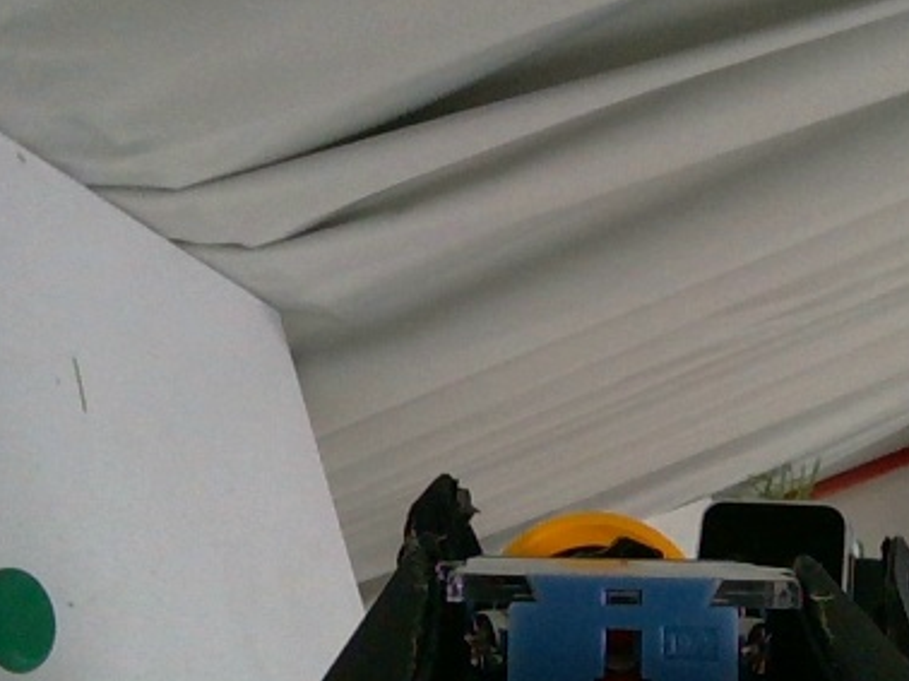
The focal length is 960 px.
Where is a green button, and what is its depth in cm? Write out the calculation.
Location: (13, 607)
Opposite edges: (13, 569), (13, 670)
Size in pixels = 670 - 569 = 101 px
True size ~ 3.5 cm
Depth = focal length * true size / size in pixels = 960 * 3.5 / 101 = 33.3 cm
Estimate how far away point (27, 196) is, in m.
0.581
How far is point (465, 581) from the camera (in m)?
0.088
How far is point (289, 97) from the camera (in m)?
0.601
